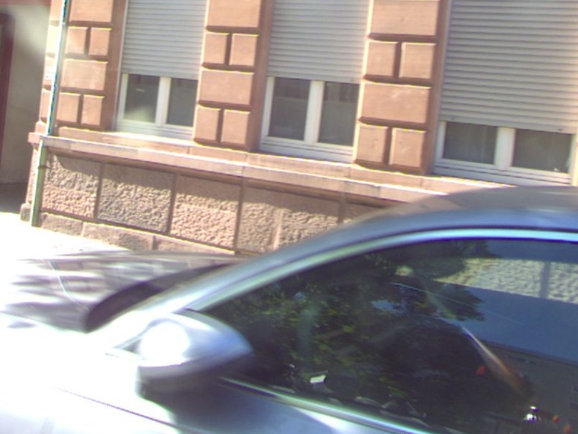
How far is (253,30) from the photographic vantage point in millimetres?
7582

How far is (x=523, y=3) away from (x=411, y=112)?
4.25ft

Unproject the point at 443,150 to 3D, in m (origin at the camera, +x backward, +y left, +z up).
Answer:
(-7.07, -1.38, 0.59)

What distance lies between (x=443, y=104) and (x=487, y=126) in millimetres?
454

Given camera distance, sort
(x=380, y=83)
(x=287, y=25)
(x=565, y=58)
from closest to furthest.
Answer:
1. (x=565, y=58)
2. (x=380, y=83)
3. (x=287, y=25)

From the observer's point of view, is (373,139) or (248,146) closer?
(373,139)

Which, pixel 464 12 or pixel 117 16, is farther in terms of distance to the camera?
pixel 117 16

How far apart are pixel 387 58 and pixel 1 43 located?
672cm

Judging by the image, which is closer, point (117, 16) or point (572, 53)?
point (572, 53)

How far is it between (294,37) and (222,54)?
761 mm

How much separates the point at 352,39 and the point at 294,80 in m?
0.71

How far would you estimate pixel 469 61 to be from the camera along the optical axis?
270 inches

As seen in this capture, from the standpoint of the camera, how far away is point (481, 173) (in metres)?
6.95

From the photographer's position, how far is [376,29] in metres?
7.01

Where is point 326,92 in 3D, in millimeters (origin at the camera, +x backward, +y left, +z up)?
(-7777, -371, 1219)

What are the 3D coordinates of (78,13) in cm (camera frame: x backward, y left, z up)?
(-856, 244, 225)

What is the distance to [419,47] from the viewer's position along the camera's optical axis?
6847 millimetres

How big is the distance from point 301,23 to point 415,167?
1837mm

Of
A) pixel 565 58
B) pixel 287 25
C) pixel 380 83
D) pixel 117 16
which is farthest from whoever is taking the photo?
pixel 117 16

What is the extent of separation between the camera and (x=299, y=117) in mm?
8027

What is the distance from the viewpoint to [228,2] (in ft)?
25.3

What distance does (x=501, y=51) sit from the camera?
6737mm

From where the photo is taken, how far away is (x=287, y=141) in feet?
26.6
